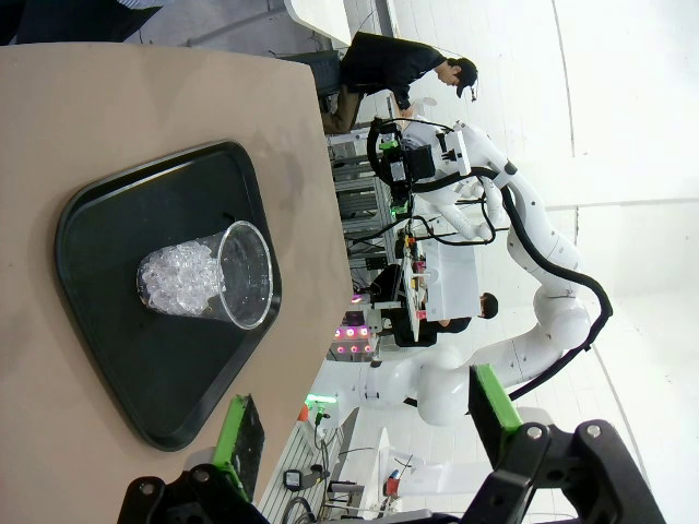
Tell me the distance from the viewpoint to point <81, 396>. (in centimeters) 25.3 centimeters
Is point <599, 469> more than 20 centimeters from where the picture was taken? no
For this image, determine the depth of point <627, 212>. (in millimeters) 3445 millimeters
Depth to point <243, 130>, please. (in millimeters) 518 millimeters
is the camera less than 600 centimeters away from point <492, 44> yes
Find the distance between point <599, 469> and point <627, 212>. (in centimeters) 443.7 centimeters
